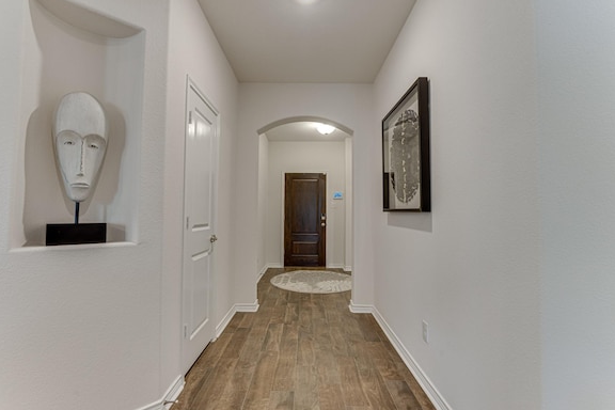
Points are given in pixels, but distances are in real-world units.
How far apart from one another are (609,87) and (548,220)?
0.50 metres

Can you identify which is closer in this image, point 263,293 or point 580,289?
point 580,289

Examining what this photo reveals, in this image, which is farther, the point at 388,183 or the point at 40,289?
the point at 388,183

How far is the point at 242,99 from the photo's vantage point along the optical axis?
12.1ft

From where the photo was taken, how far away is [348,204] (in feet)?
21.6

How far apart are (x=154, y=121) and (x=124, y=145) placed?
0.70 feet

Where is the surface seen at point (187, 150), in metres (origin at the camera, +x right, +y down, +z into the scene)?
(-0.86, -0.39, 2.16)

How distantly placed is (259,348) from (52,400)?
4.85 feet

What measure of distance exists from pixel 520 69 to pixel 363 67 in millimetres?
2358

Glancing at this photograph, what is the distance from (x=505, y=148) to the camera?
1224 millimetres

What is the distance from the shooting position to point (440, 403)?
1.77 m

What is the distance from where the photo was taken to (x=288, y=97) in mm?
3659

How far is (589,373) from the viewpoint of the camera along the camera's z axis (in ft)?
3.40

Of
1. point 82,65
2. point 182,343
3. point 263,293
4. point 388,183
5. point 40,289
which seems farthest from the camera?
point 263,293

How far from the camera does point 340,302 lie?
13.2 feet

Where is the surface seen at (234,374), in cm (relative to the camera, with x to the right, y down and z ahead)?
(-52, 121, 219)

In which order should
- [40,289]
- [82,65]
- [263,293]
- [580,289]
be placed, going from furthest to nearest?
[263,293]
[82,65]
[40,289]
[580,289]

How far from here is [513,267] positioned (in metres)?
1.17

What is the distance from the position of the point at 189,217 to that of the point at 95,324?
2.95ft

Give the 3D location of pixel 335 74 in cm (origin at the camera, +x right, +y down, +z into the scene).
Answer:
(32, -147, 342)

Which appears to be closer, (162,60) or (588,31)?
(588,31)

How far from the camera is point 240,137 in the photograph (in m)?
3.65

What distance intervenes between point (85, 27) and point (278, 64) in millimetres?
1877
